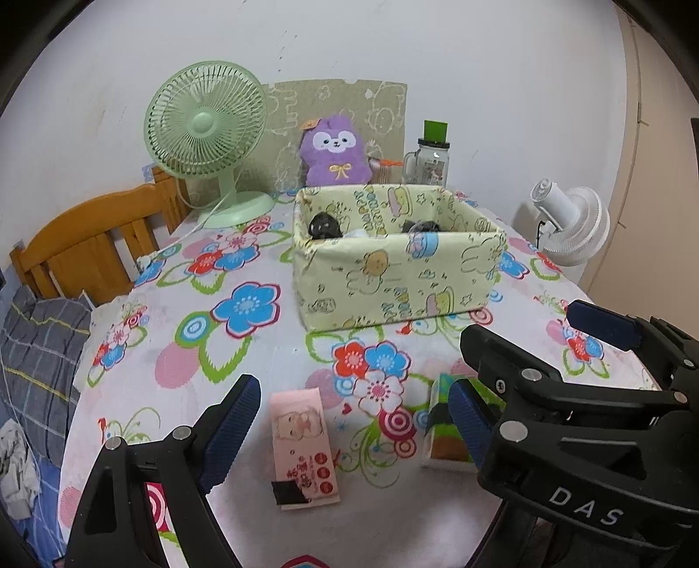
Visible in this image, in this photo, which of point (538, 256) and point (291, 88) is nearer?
point (538, 256)

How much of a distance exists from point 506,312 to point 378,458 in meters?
0.224

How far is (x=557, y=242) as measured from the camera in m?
0.633

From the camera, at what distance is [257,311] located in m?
0.284

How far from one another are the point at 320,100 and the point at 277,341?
1.844 ft

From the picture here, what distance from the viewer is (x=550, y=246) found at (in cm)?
65.6

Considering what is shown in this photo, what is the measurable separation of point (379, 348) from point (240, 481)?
0.548ft

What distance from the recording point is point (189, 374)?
21.7 centimetres

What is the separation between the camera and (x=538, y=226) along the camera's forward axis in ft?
2.110

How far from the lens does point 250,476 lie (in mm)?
154

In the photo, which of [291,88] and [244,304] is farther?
[291,88]

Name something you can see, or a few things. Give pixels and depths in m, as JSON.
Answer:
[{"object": "pink tissue pack", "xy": [303, 450], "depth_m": 0.164}, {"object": "flowered tablecloth", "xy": [183, 331], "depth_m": 0.259}]

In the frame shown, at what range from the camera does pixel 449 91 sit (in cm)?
49.8

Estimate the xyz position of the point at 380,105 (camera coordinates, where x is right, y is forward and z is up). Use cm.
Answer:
(6.7, 51.5, 48.2)

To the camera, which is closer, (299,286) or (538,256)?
(299,286)

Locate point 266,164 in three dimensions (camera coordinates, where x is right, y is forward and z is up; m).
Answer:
(-0.209, 0.567, 0.342)

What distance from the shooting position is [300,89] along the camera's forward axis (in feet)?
1.508

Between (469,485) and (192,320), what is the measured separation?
1.038 ft
